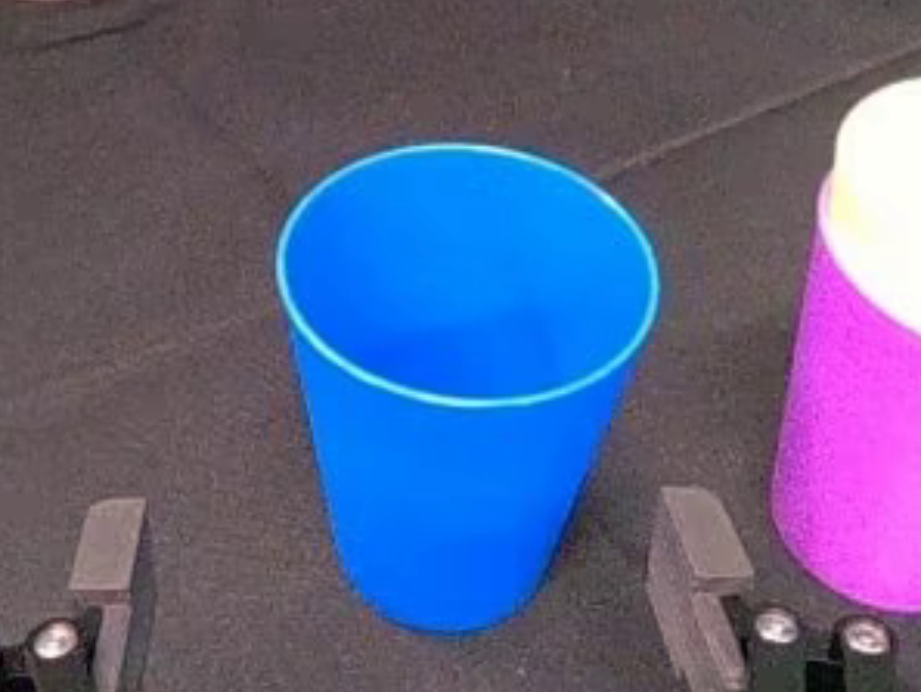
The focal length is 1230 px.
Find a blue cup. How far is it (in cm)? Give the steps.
Position in the image: (469, 290)
Opposite edges: (439, 147), (536, 586)
Apparent size = √((536 − 439)² + (586 − 147)²) = 450 px
True size ≈ 8.7 cm
Depth = focal length × true size ÷ apparent size = 1230 × 8.7 ÷ 450 = 23.8 cm
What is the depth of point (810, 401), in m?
0.227
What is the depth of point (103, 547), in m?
0.169
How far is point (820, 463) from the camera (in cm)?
23.0
